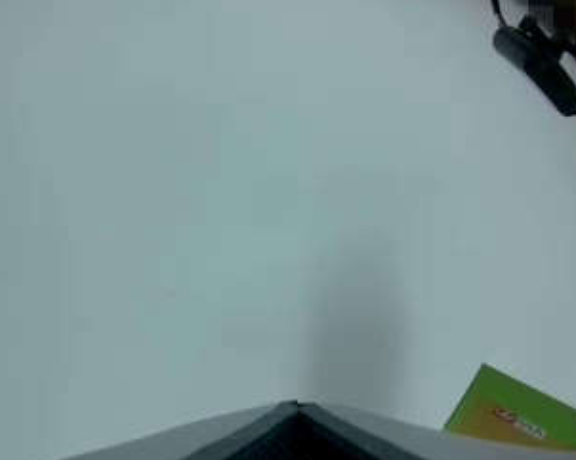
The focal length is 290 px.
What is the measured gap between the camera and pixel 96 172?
468 mm

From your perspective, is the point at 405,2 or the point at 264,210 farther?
the point at 405,2

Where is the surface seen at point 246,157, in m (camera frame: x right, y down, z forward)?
(-0.076, -0.135, 0.529)

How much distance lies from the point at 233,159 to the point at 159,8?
0.414 metres

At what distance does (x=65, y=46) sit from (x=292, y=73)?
49.4 centimetres

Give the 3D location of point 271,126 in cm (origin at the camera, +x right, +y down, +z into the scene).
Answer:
(-3.2, -20.1, 54.9)

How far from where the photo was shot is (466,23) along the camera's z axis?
74.8 cm

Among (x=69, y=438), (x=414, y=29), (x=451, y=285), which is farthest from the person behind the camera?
(x=414, y=29)

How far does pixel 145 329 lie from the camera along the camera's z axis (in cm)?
44.8

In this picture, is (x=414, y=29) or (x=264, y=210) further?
(x=414, y=29)

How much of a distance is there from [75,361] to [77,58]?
596mm

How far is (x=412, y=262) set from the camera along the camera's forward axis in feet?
1.855

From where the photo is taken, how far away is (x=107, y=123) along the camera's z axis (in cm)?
48.4

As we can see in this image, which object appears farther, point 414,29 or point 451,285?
point 414,29

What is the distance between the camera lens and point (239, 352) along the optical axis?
18.65 inches

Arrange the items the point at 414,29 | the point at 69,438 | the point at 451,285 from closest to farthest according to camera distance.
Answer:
the point at 69,438, the point at 451,285, the point at 414,29

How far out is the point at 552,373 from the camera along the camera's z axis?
619mm

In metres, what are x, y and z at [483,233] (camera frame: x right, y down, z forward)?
(0.475, 0.001, 0.618)

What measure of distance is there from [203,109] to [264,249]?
0.291 meters

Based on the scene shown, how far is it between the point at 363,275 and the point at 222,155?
35.0 centimetres

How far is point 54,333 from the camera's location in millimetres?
410

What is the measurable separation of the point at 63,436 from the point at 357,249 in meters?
0.673

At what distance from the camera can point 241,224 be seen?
20.03 inches
